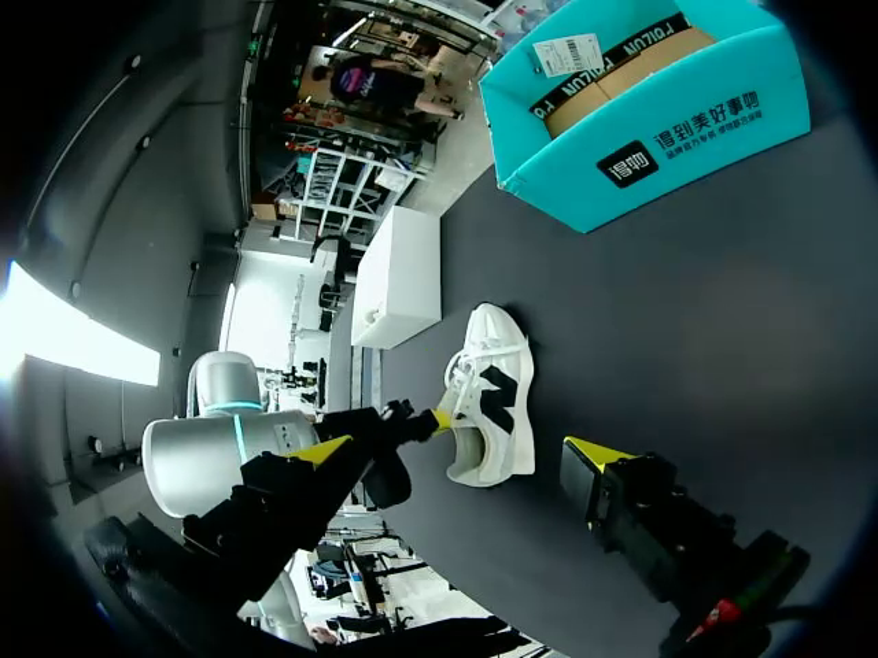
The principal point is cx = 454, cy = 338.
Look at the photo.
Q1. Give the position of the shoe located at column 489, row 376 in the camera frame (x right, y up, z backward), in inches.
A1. (1.7, -2.2, -16.1)

